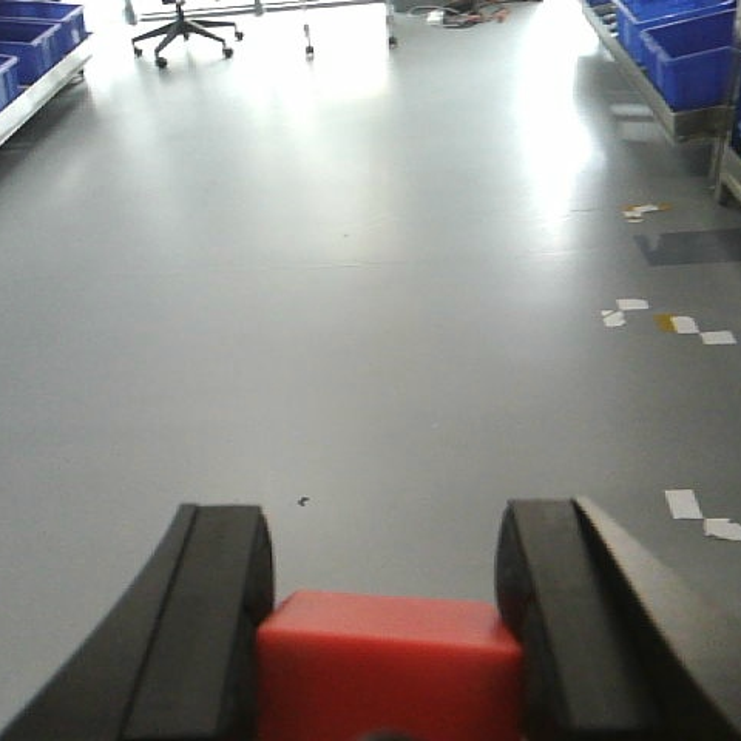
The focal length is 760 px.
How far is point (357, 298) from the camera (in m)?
2.032
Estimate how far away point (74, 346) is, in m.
1.967
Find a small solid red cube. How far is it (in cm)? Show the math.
Pixel: (352, 664)
Edge pixels: (258, 666), (521, 666)
Size in pixels = 521 − 258 = 263 px
Actual size ≈ 3.3 cm
Depth = focal length × actual size ÷ size in pixels = 760 × 3.3 ÷ 263 = 9.5 cm
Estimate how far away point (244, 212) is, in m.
2.533
